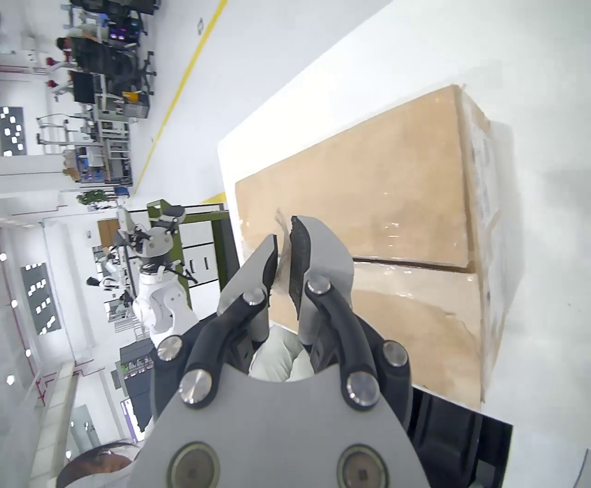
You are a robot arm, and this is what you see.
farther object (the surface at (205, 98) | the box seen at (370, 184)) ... The surface at (205, 98).
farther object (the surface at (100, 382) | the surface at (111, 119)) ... The surface at (100, 382).
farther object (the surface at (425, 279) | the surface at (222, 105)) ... The surface at (222, 105).
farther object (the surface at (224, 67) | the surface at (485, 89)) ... The surface at (224, 67).
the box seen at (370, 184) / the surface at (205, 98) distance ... 2.45 m.
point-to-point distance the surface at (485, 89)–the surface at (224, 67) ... 2.09 m.
